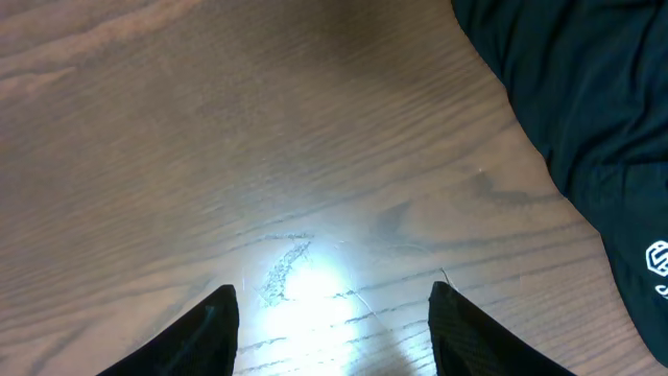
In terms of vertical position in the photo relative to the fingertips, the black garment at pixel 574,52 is further up.
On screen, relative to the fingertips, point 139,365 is lower.
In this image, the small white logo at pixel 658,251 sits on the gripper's right.
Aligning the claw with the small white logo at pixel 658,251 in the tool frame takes 0.220 m right and 0.063 m down.
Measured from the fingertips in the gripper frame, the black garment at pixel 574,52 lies 0.158 m right, 0.060 m up and 0.164 m forward.
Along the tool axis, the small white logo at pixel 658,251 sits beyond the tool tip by 0.118 m.
